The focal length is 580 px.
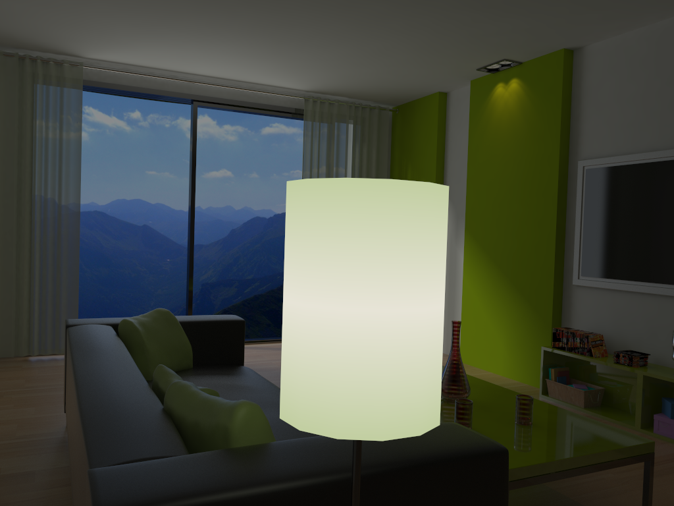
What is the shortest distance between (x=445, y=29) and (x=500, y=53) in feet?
2.35

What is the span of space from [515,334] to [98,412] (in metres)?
3.85

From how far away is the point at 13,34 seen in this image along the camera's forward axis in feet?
14.9

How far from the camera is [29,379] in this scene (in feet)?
14.4

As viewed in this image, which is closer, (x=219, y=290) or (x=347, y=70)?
(x=347, y=70)

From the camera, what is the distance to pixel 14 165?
4921 millimetres

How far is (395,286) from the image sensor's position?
0.88 meters

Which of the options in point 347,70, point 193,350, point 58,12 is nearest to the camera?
point 193,350

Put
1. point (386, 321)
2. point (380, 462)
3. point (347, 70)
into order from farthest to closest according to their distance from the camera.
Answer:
point (347, 70)
point (380, 462)
point (386, 321)

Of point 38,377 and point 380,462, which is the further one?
point 38,377

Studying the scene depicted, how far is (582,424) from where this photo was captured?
2614 mm

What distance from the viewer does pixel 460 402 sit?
2.54 m

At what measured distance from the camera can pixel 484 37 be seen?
4.28 meters

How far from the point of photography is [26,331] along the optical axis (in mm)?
5039

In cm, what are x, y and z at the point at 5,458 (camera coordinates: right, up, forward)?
(-164, -102, 289)

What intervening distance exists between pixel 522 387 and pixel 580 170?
68.3 inches

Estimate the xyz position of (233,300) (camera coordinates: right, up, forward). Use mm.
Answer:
(-2136, -976, 12102)

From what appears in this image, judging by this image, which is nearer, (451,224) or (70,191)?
(70,191)

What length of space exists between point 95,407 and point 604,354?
3456mm

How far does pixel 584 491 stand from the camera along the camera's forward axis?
273 cm

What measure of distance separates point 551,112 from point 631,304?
1.58m

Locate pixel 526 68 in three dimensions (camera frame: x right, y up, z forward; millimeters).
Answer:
(1558, 1515, 4788)

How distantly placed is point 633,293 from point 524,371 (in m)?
1.14
